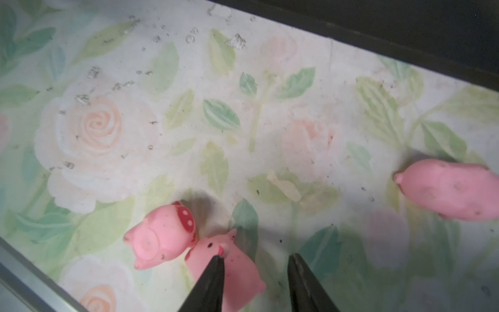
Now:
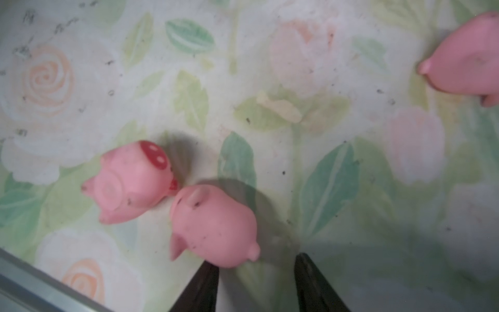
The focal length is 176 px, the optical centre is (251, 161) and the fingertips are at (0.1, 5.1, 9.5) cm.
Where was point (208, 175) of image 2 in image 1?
[219, 230]
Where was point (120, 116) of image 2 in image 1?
[155, 169]
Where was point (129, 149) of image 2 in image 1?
[169, 215]
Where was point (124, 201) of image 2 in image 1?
[158, 255]
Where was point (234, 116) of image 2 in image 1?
[247, 186]
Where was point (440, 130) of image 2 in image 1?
[406, 229]
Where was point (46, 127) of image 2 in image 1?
[91, 165]
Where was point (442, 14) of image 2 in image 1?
[416, 138]
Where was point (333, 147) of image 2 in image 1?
[322, 226]
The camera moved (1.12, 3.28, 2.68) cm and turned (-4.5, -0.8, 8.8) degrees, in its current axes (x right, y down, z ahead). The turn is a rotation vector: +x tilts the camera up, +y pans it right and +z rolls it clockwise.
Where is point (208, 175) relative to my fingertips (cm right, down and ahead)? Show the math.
Match in image 1: (219, 230)
Lens distortion: small, but non-square pixels can throw off triangulation
Depth by eye ~ 10.5 cm
Right of the camera = (x - centre x) * depth / focal length = (208 - 251) * 10.5 / 176 = -2.6 cm
Down from the camera = (y - centre y) * depth / focal length = (175 - 161) * 10.5 / 176 = 0.8 cm
From the fingertips = (right, down, depth) - fingertips = (-2.6, 0.8, 10.5) - (0.1, 5.1, 9.5) = (-2.7, -4.3, 1.0) cm
Between the fingers? no
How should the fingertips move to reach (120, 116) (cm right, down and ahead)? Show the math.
Match in image 1: (155, 169)
Lens distortion: small
With the camera's turn undone = (155, 169) rotated by (4.5, 0.8, -8.8) degrees = (160, 169)
Shift in y = 169 - 116 = 53 px
Pixels from centre = 169 - 161 = 8 px
Depth = (focal length * move down - pixels from centre * move ahead) / shift = (176 * 3.28 - 8 * 2.68) / 53 = (577.28 - 21.44) / 53 = 555.84 / 53 = 10.5 cm
Right of the camera ~ -7.9 cm
Down from the camera ~ -2.5 cm
From the fingertips = (right, down, depth) - fingertips = (-7.9, -2.5, 10.5) - (0.1, 5.1, 9.5) = (-8.0, -7.6, 1.0) cm
Between the fingers? no
